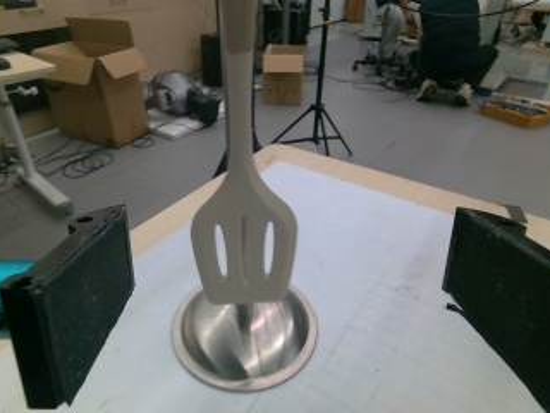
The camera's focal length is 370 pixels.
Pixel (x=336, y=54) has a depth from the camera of 440.4 centimeters.
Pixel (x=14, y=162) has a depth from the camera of 198.8 centimeters.
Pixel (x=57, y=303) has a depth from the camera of 5.6 centimeters.
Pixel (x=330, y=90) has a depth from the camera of 323.7 centimeters.
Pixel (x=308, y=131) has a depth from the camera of 228.7 centimeters.
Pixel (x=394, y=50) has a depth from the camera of 367.5 centimeters.
